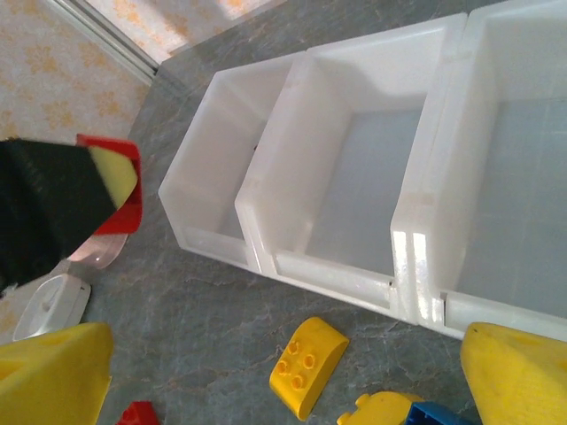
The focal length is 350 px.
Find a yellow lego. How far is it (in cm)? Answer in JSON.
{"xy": [302, 372], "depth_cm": 23.4}
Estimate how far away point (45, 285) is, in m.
0.482
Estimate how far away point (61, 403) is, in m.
0.073
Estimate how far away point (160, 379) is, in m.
0.334
